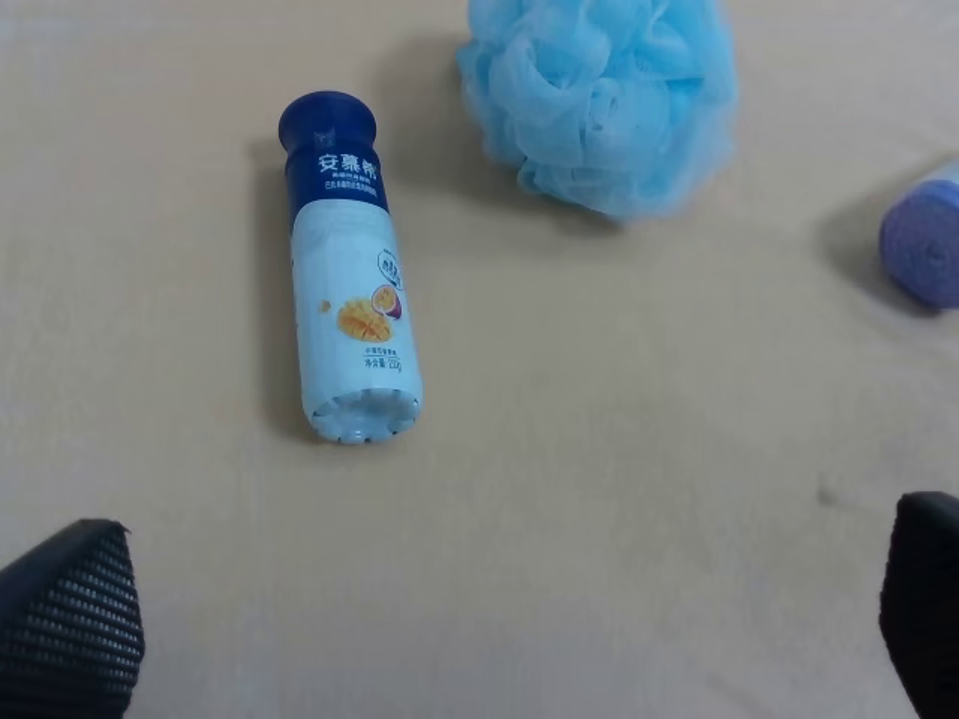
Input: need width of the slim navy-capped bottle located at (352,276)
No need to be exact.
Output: Around 2 inches across.
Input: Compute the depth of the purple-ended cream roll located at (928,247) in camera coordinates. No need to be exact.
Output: Approximately 17 inches.
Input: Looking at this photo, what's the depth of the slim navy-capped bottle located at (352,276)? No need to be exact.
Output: The depth is 15 inches.
